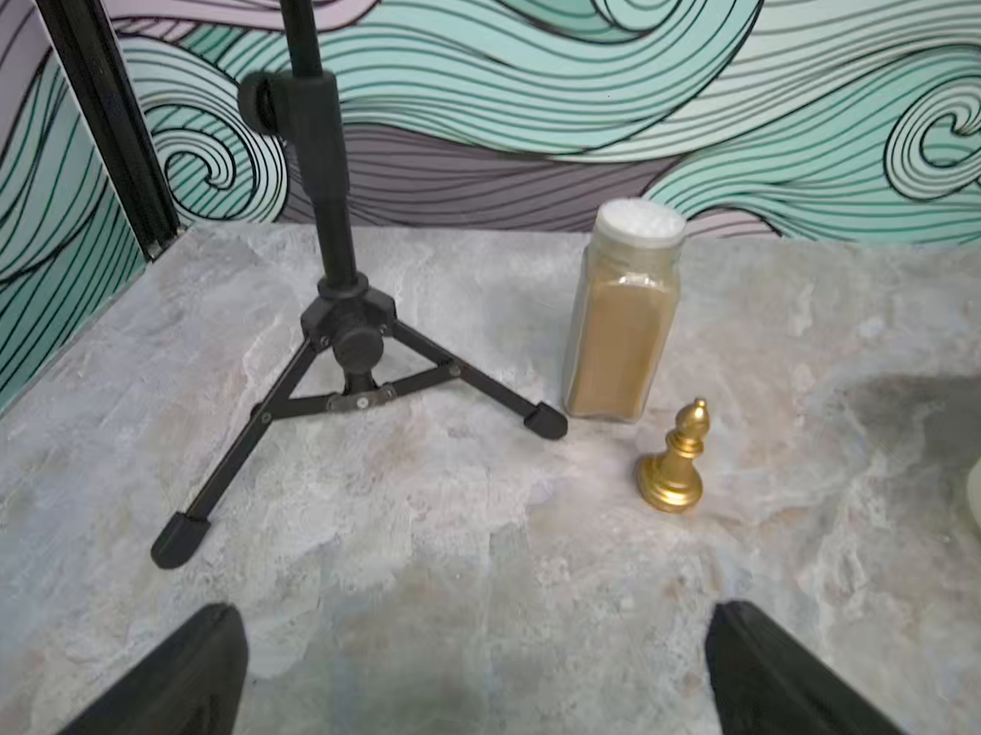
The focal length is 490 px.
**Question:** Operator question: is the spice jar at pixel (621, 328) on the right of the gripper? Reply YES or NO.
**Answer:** YES

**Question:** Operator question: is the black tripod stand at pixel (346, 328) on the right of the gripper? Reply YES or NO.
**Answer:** NO

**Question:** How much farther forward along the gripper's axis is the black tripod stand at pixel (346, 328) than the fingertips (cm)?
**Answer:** 17.0 centimeters

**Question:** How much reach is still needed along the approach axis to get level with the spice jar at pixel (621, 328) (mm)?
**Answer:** 153 millimeters

